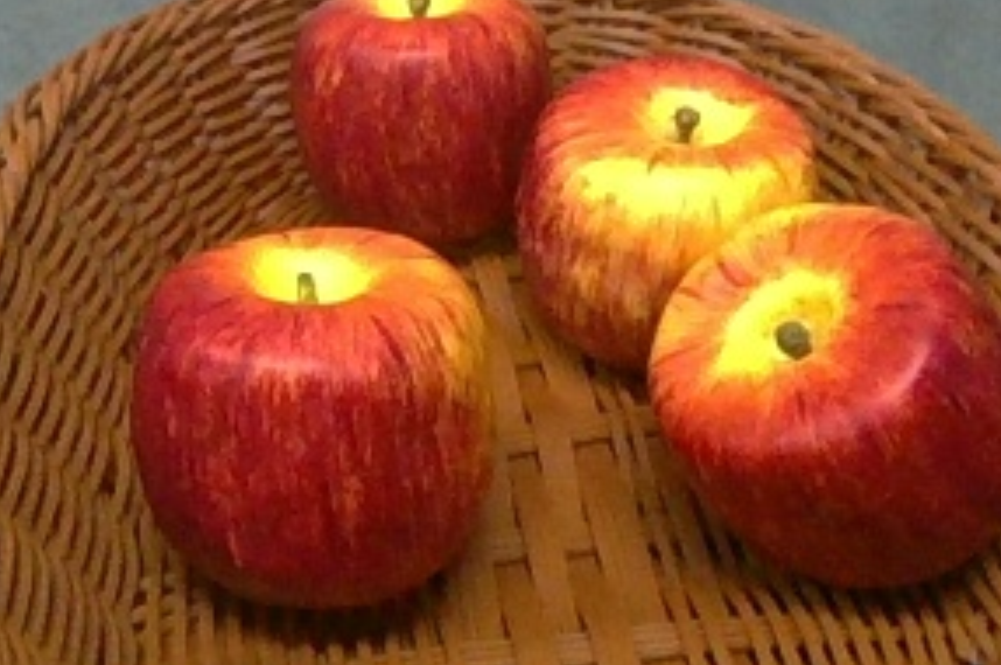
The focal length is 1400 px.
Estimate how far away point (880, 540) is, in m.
0.25
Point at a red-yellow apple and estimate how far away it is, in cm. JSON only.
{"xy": [670, 148], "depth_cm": 31.2}
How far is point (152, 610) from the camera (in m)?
0.27
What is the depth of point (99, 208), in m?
0.35
